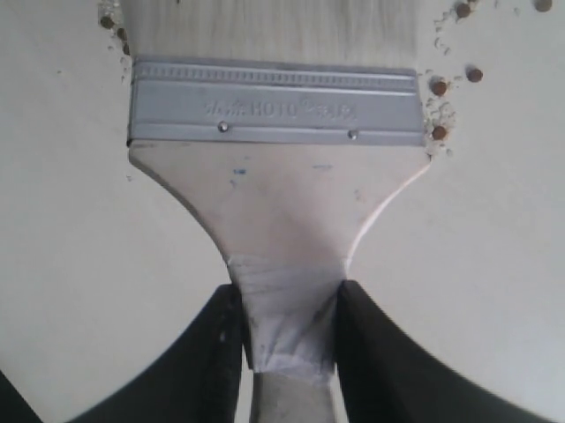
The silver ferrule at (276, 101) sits 122 mm from the camera.
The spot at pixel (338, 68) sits 127 mm from the camera.
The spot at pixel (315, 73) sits 125 mm from the camera.
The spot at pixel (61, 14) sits 291 mm from the camera.
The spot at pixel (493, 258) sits 265 mm from the camera.
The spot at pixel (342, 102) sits 125 mm from the camera.
